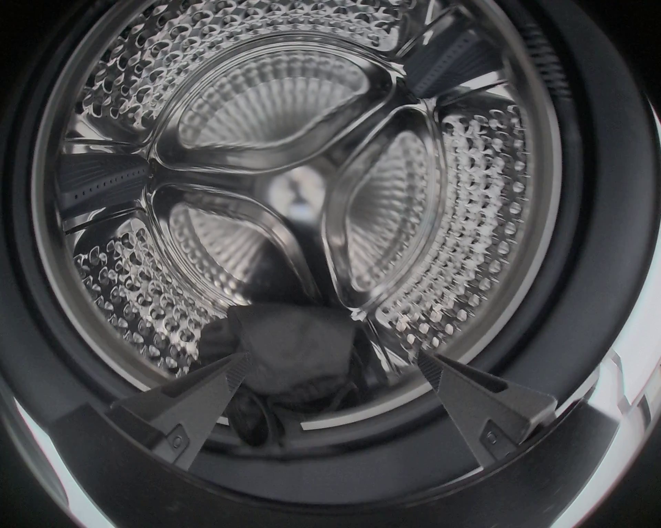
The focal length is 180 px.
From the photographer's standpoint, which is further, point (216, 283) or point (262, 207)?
point (216, 283)

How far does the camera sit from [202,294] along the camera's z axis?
272 mm

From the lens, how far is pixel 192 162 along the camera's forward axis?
0.621ft

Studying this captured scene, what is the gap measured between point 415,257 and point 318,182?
0.693 ft

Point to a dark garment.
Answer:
(297, 347)

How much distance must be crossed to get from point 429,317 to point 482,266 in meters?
0.10

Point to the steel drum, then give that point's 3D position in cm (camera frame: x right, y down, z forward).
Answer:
(288, 171), at (-5.3, -11.8, 21.2)

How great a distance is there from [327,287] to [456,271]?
0.704ft

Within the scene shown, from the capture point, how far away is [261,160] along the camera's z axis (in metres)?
0.20

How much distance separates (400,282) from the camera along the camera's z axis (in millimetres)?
324

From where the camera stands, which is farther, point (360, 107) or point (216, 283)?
point (216, 283)

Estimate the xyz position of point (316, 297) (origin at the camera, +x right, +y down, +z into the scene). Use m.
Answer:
(-0.025, 0.067, 0.336)

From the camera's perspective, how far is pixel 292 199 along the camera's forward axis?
0.759ft

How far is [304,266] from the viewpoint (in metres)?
0.30

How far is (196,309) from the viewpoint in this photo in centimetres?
24.6

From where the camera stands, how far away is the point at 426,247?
0.29 metres

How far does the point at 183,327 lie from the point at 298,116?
1.092 feet

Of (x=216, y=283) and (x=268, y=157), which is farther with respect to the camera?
(x=216, y=283)

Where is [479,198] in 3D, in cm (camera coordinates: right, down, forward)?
(19.9, -8.6, 18.7)
